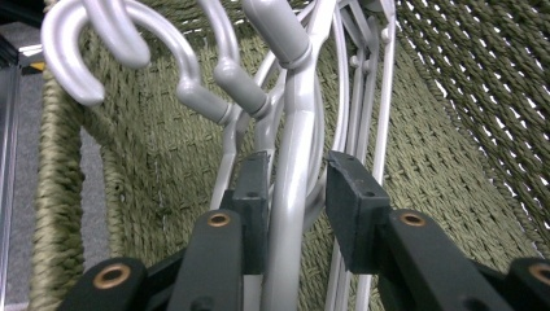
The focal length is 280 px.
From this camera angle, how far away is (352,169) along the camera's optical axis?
9.3cm

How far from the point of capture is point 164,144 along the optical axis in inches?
8.55

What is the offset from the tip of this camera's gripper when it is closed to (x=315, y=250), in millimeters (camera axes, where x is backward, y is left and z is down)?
(-77, -18, 57)

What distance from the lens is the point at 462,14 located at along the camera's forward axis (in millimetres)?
205

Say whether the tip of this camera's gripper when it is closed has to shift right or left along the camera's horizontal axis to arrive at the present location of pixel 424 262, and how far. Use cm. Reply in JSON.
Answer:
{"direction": "right", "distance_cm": 2.1}

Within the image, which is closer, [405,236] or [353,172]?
[405,236]

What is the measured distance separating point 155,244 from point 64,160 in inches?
3.54

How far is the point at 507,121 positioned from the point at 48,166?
0.260m

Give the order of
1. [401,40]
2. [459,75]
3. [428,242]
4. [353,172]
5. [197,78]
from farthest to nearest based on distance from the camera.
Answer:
[401,40] > [459,75] > [197,78] > [353,172] > [428,242]

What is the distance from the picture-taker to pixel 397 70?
0.823 feet

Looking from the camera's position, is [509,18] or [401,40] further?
[401,40]

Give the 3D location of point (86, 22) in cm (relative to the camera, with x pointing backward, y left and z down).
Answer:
(-11.6, 7.8, -5.5)

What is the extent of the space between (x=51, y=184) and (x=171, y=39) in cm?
8.0

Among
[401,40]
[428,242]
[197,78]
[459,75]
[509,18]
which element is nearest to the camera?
[428,242]

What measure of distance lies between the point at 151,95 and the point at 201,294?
0.220 metres

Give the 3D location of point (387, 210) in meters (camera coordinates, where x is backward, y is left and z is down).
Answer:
(-0.076, -0.030, 0.015)

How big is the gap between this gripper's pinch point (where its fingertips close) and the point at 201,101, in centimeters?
6.1

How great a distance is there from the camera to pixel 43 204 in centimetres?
9.0

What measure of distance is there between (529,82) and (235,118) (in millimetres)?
184

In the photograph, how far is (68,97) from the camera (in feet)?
0.357

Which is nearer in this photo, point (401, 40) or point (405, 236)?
point (405, 236)

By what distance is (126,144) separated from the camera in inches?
6.38

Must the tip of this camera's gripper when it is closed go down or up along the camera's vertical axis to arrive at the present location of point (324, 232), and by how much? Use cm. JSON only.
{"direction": "down", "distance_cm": 4.6}

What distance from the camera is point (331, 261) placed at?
0.616ft

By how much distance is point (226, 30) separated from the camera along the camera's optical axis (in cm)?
11.0

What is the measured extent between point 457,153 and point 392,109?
60 millimetres

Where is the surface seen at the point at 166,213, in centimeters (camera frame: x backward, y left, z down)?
(-19.5, 7.6, 4.0)
